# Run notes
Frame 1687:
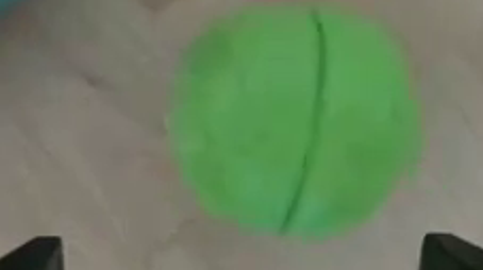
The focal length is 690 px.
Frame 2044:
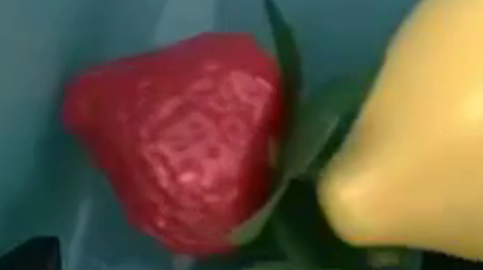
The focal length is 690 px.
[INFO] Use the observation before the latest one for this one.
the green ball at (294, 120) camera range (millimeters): 124
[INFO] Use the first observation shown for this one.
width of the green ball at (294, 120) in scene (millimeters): 49
